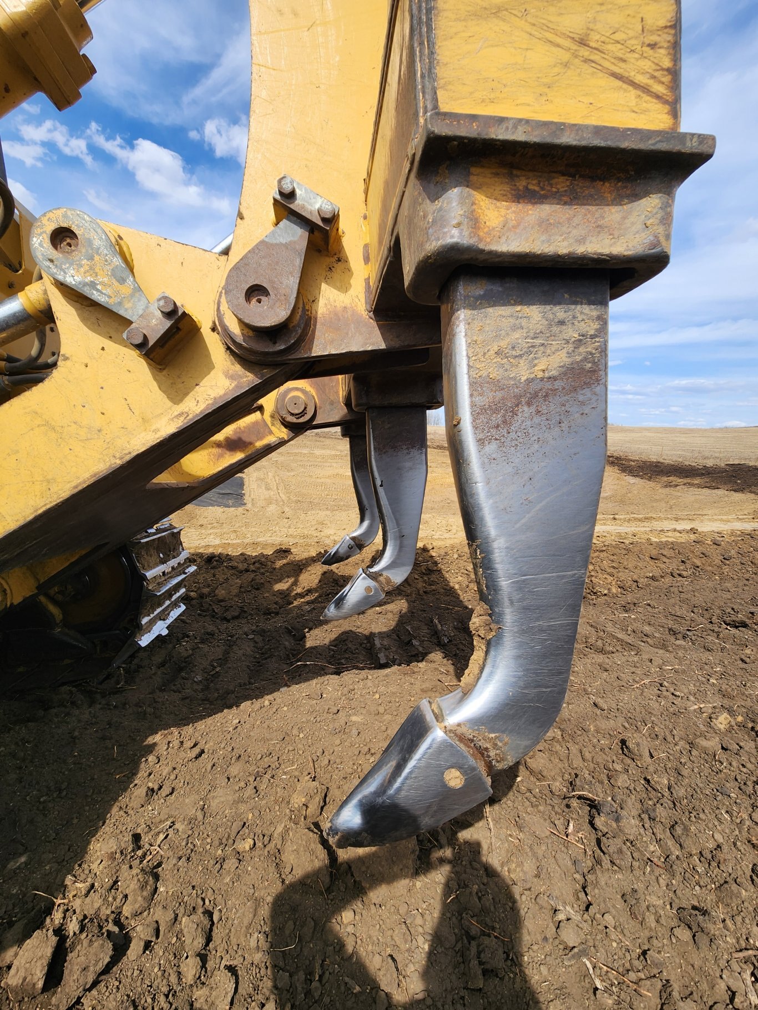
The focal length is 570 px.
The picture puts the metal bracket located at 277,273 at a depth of 1.3 meters.
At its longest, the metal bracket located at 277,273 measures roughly 0.4 meters.
